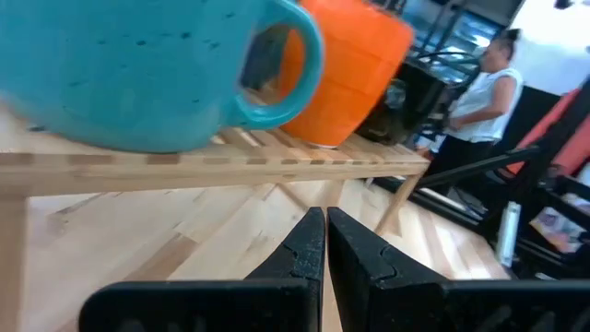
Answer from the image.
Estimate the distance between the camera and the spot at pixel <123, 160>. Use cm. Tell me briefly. That's 12.1 cm.
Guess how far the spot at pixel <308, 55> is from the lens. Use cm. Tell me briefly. It's about 15.6 cm away.
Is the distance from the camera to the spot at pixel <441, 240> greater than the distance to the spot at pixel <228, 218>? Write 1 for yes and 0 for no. 1
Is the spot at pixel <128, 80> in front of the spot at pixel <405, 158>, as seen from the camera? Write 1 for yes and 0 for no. 1
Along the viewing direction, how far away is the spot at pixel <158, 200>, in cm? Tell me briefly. About 37.3 cm from the camera.
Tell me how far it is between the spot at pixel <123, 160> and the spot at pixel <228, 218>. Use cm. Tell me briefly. It's about 28.9 cm.
